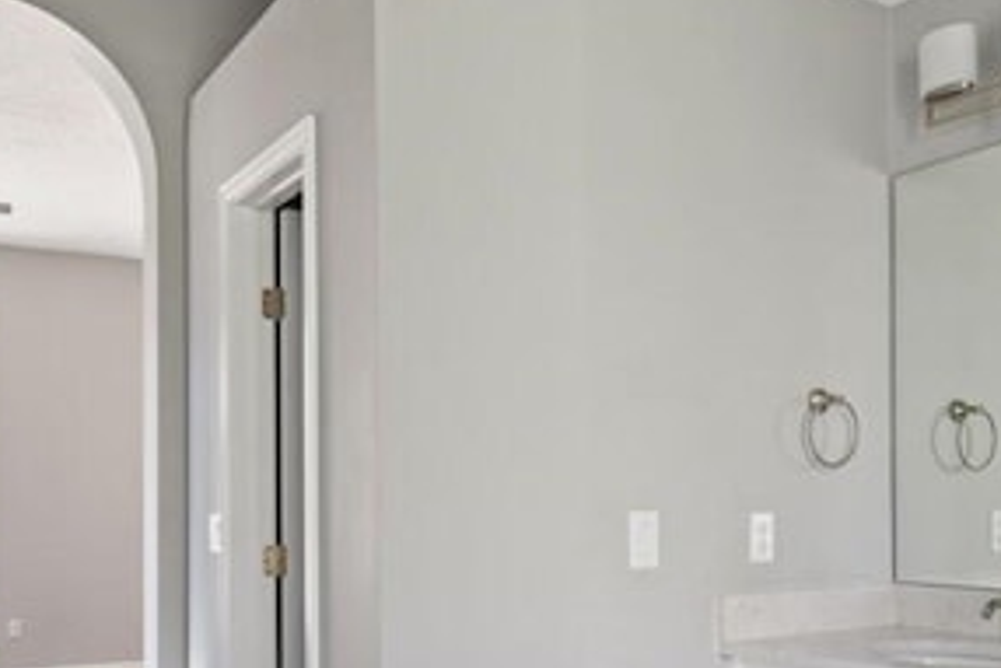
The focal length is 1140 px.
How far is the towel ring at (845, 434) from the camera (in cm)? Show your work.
Endpoints: (828, 388), (828, 471)
Actual size ≈ 19.7 cm
Apparent size = 471 - 388 = 83 px
Depth = focal length · actual size / apparent size = 1140 · 19.7 / 83 = 270.6 cm
